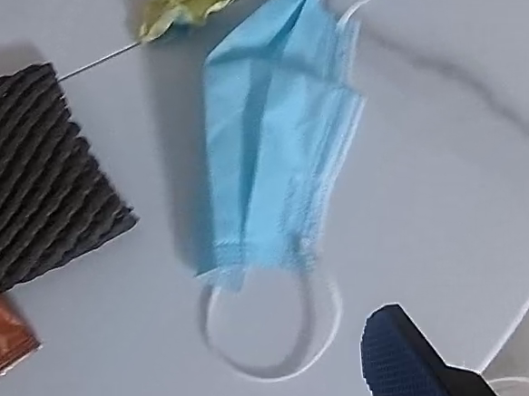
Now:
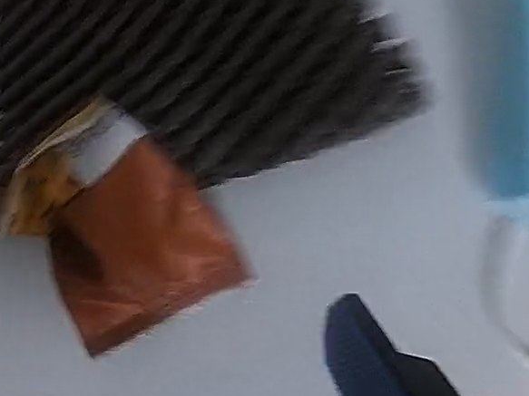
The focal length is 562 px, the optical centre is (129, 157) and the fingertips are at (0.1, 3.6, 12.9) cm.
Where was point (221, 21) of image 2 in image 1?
[3, 182]
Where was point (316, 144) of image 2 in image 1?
[64, 258]
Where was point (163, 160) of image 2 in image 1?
out of view
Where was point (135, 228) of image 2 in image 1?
out of view
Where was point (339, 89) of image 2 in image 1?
[74, 221]
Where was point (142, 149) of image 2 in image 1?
out of view
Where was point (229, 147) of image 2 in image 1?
[9, 266]
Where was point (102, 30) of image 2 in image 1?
out of view
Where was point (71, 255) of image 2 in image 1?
out of view
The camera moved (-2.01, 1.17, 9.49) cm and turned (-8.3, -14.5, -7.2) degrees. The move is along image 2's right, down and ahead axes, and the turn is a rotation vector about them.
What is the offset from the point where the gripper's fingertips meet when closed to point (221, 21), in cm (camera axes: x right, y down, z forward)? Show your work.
In image 1: (3, 182)
Lens distortion: too large to triangulate
Depth by eye ≈ 16.0 cm
Right of the camera ≈ 2.7 cm
Down from the camera ≈ -4.0 cm
From the fingertips = (right, down, depth) − fingertips = (2.7, -4.0, 16.0) − (0.1, 3.6, 12.9) = (2.6, -7.6, 3.1) cm
Between the fingers? no
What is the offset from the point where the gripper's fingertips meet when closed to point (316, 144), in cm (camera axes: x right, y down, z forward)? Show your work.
In image 1: (64, 258)
Lens distortion: too large to triangulate
Depth by eye ≈ 14.8 cm
Right of the camera ≈ 5.1 cm
Down from the camera ≈ -0.4 cm
From the fingertips = (right, down, depth) − fingertips = (5.1, -0.4, 14.8) − (0.1, 3.6, 12.9) = (5.0, -4.0, 1.9) cm
Between the fingers? no
